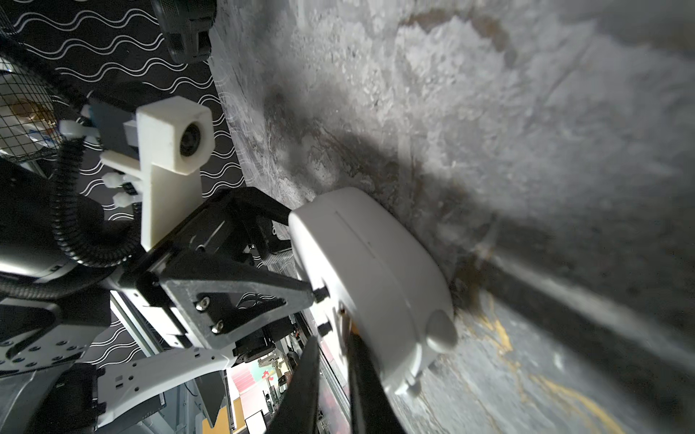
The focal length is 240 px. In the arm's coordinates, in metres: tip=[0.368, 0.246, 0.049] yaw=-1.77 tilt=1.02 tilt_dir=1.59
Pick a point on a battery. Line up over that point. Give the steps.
Battery: at (346, 321)
Spot straight below the gripper: (423, 294)
Offset right in the image ≈ -0.004 m
Offset up in the image ≈ 0.009 m (as if seen from straight overhead; perspective puts the point's pixel below the landing spot)
Image right, in the arm's axes = (cos(yaw), sin(yaw)) = (cos(-1.77), sin(-1.77)) = (-0.198, -0.980)
Image up, in the arm's axes = (-sin(yaw), cos(yaw)) = (0.980, -0.198)
Move = offset right × image right + offset up × image up = -0.004 × (-0.198, -0.980) + 0.009 × (0.980, -0.198) = (0.010, 0.002) m
New position = tip + move = (0.368, 0.246) + (0.010, 0.002) = (0.378, 0.248) m
Length of the move = √(0.010² + 0.002²) = 0.010 m
Lined up before moving (within 0.02 m)? 0.010 < 0.02, so yes
